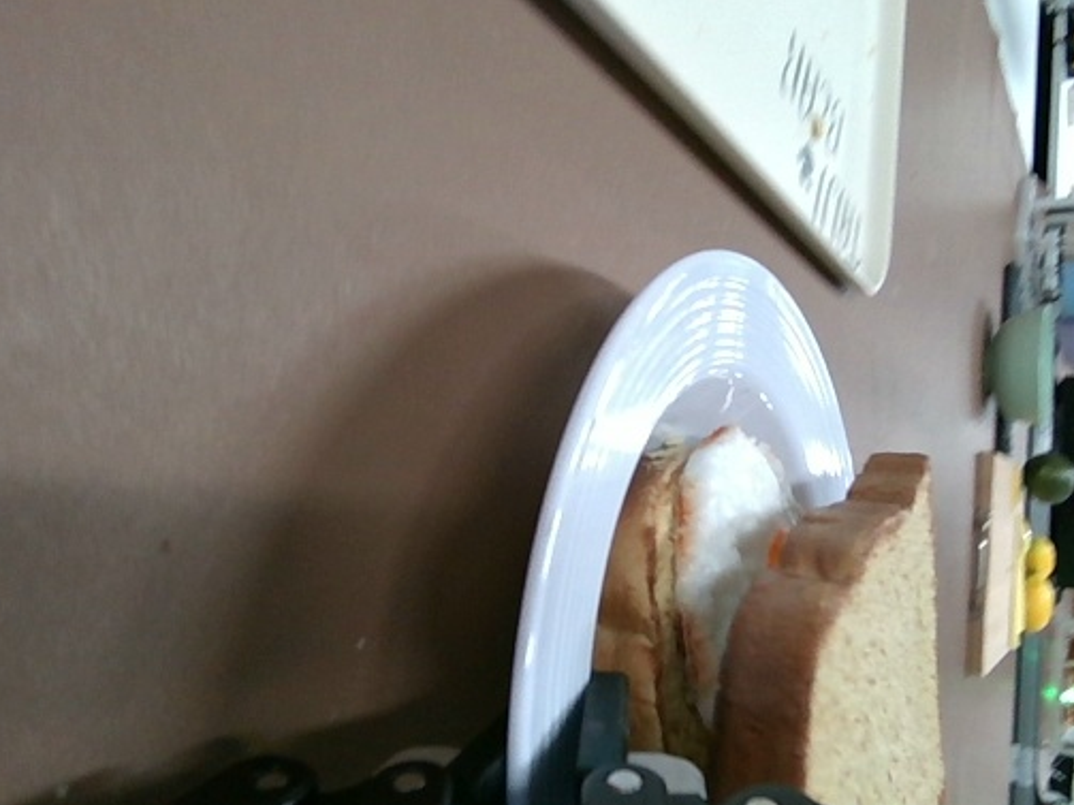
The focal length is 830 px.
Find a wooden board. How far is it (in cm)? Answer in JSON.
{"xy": [996, 588], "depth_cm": 93.3}
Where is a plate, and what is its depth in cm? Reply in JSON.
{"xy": [712, 346], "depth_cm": 20.1}
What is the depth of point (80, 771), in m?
0.117
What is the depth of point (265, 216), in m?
0.140
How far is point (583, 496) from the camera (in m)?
0.147
